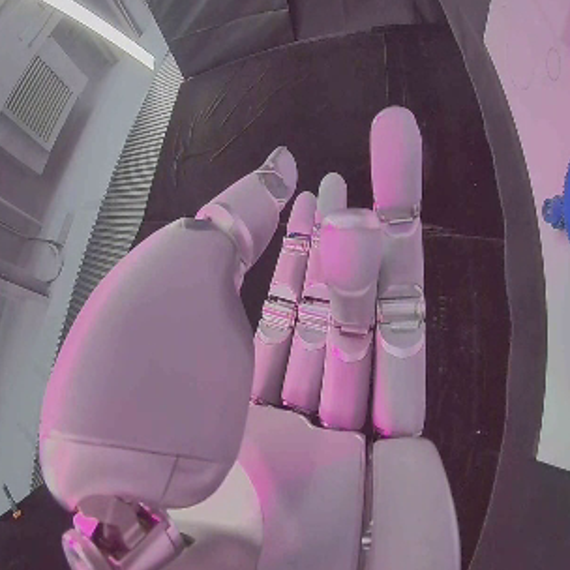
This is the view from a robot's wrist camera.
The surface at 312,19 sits 0.858 m from the camera.
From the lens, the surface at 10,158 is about 0.870 m away.
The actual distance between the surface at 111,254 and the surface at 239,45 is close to 1.002 m.
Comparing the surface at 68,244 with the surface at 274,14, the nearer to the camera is the surface at 274,14.
